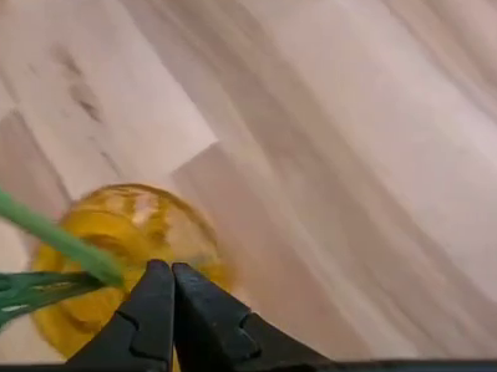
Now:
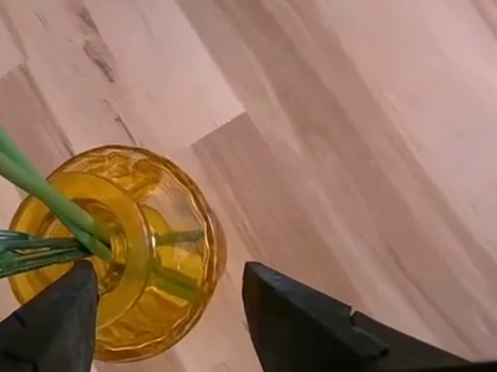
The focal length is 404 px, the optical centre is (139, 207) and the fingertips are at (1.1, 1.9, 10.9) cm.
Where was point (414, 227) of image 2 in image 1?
[381, 240]
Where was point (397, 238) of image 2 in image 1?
[368, 253]
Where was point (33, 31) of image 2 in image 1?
[24, 80]
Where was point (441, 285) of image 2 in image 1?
[414, 296]
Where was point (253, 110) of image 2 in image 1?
[225, 139]
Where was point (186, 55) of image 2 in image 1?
[162, 93]
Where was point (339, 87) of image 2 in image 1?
[302, 113]
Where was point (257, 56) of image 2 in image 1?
[226, 90]
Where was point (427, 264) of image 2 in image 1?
[398, 276]
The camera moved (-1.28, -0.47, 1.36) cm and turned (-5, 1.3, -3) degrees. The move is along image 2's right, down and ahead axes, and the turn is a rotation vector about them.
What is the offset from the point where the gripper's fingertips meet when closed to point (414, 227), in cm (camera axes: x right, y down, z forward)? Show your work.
In image 1: (381, 240)
Lens distortion: small
Corrected for the turn = (381, 240) rotated by (5, -1.3, 3) degrees = (367, 217)
Disparity in x = 367 - 414 = -47 px
Pixels from centre = 367 - 139 = 228 px
Depth = (focal length * move right - pixels from centre * move ahead) / disparity = (404 * (-1.28) - 228 * 1.36) / (-47) = (-517.12 - 310.08) / (-47) = -827.2 / (-47) = 17.6 cm
Right of the camera = (x - centre x) * depth / focal length = (414 - 139) * 17.6 / 404 = 12.0 cm
Down from the camera = (y - centre y) * depth / focal length = (227 - 207) * 17.6 / 404 = 0.9 cm
From the fingertips = (right, down, depth) - fingertips = (12.0, 0.9, 17.6) - (1.1, 1.9, 10.9) = (10.9, -1.0, 6.7) cm
Between the fingers? no
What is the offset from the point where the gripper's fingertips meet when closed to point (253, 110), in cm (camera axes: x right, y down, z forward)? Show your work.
In image 1: (225, 139)
Lens distortion: small
Corrected for the turn = (225, 139) rotated by (5, -1.3, 3) degrees = (221, 107)
Disparity in x = 221 - 253 = -32 px
Pixels from centre = 221 - 139 = 82 px
Depth = (focal length * move right - pixels from centre * move ahead) / disparity = (404 * (-1.28) - 82 * 1.36) / (-32) = (-517.12 - 111.52) / (-32) = -628.64 / (-32) = 19.6 cm
Right of the camera = (x - centre x) * depth / focal length = (253 - 139) * 19.6 / 404 = 5.5 cm
Down from the camera = (y - centre y) * depth / focal length = (110 - 207) * 19.6 / 404 = -4.7 cm
From the fingertips = (right, down, depth) - fingertips = (5.5, -4.7, 19.6) - (1.1, 1.9, 10.9) = (4.4, -6.6, 8.7) cm
Between the fingers? no
